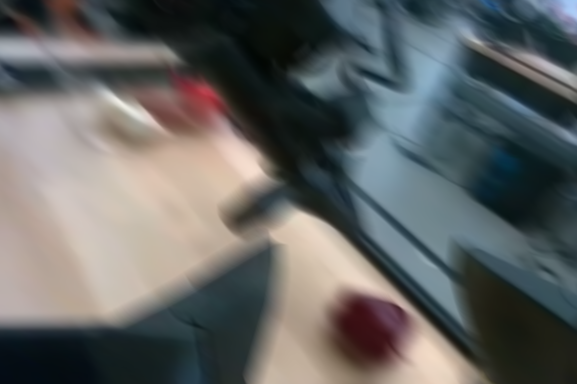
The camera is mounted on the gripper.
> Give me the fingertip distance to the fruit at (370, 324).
Approximately 27.2 cm
